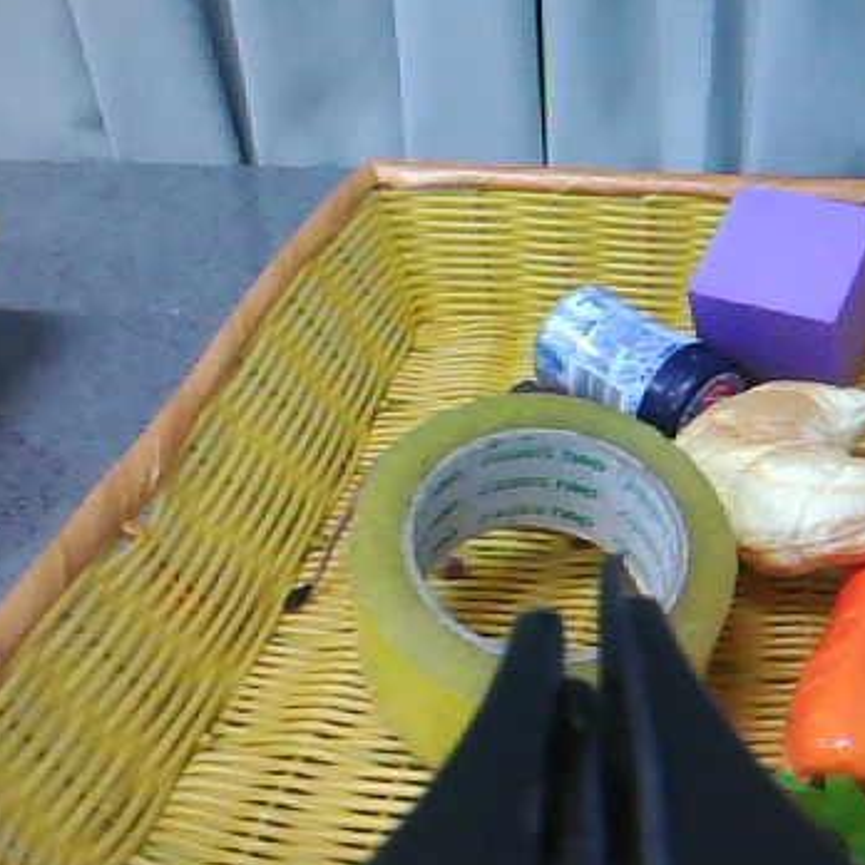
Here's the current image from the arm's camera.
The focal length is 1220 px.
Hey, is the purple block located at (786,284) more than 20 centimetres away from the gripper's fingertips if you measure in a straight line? yep
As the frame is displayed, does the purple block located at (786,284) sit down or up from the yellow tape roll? up
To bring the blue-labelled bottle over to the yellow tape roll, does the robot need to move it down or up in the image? down
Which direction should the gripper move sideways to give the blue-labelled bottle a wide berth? left
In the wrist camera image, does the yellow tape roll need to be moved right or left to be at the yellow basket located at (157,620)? left
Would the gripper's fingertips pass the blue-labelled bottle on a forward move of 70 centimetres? yep
